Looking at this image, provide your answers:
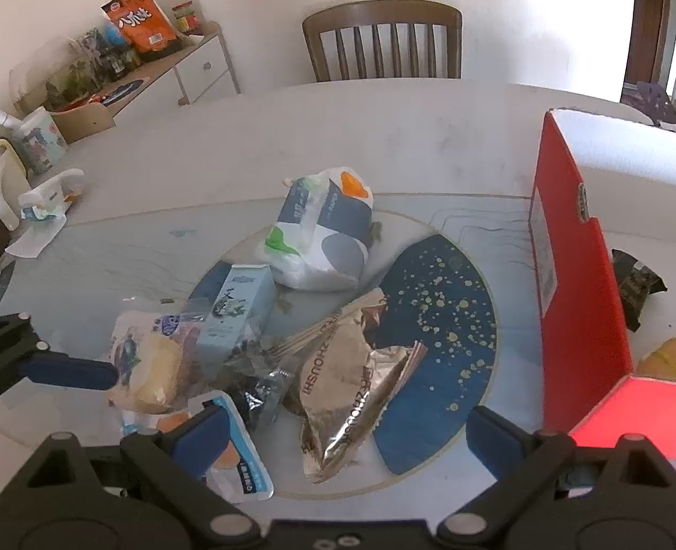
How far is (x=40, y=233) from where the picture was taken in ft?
1.515

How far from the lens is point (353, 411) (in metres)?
0.201

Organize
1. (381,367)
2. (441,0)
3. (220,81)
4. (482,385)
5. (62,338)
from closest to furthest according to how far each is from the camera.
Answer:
1. (381,367)
2. (482,385)
3. (62,338)
4. (441,0)
5. (220,81)

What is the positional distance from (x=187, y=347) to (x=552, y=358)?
236mm

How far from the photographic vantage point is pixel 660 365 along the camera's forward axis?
16.9cm

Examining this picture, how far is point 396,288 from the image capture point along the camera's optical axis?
0.960 ft

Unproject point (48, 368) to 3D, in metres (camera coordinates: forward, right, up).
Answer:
(0.163, -0.152, -0.044)

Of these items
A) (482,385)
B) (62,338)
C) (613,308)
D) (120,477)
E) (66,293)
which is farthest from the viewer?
(66,293)

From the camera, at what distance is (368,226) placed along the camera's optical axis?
0.314m

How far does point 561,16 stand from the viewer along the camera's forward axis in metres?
0.854

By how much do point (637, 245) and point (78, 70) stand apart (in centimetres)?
122.6

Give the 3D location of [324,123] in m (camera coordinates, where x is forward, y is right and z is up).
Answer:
(0.487, -0.018, 0.195)

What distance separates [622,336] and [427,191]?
264mm

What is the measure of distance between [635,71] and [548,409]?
3.189 metres

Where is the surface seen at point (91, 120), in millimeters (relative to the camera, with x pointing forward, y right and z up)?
(690, -528, 346)

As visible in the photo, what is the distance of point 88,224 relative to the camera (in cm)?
45.3

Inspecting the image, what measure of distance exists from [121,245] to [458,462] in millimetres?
399

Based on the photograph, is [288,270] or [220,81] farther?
[220,81]

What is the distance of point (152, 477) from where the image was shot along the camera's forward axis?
6.2 cm

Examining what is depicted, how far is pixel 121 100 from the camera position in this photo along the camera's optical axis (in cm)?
74.7

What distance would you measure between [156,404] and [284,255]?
0.447 ft

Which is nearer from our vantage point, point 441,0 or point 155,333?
point 155,333

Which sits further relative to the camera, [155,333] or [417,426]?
[155,333]
